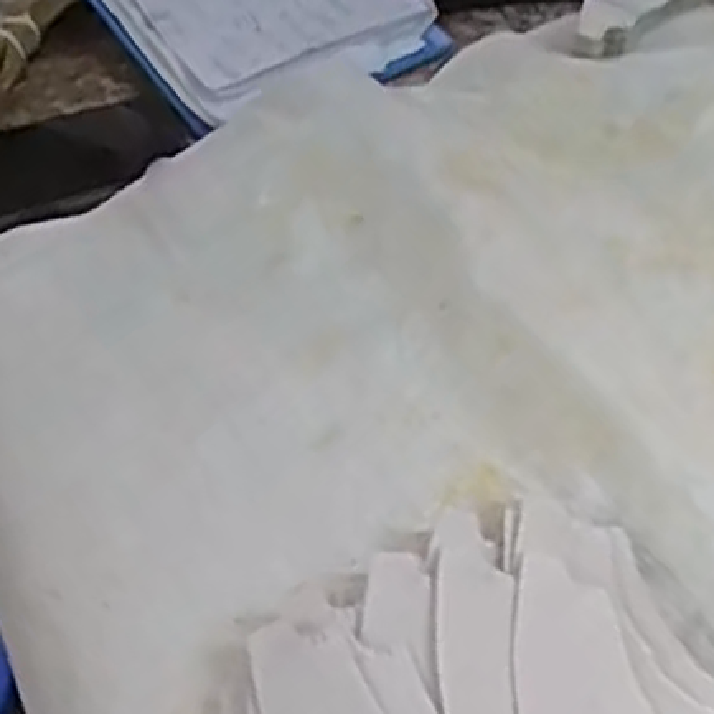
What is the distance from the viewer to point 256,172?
46.8cm

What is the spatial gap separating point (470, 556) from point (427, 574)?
1.5 centimetres

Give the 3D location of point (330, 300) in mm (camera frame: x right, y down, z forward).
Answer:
(-11, -23, 429)

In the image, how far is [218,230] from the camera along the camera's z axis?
17.84 inches

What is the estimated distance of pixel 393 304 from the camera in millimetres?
422

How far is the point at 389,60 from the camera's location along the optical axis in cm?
55.9

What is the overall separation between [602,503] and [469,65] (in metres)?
0.29

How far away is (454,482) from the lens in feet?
1.19

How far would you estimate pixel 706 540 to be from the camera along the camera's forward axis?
1.090ft

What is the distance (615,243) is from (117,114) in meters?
0.29

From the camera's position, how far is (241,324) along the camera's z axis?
0.43 meters

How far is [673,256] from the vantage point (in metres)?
0.43

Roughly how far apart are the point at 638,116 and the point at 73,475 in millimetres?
294

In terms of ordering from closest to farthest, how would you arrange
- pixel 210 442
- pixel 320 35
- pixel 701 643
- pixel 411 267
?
pixel 701 643 < pixel 210 442 < pixel 411 267 < pixel 320 35

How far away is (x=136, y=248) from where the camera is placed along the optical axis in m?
0.46

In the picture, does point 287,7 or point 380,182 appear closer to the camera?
point 380,182

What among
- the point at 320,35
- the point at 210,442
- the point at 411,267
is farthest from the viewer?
the point at 320,35

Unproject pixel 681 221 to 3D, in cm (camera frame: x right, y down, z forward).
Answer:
(13.6, -5.7, 44.1)

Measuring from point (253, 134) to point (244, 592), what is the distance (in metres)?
0.23

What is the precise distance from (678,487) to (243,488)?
5.72 inches

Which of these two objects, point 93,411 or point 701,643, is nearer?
point 701,643

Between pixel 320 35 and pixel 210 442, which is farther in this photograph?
pixel 320 35

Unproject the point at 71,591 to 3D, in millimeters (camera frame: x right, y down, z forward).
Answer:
(-93, 76, 350)
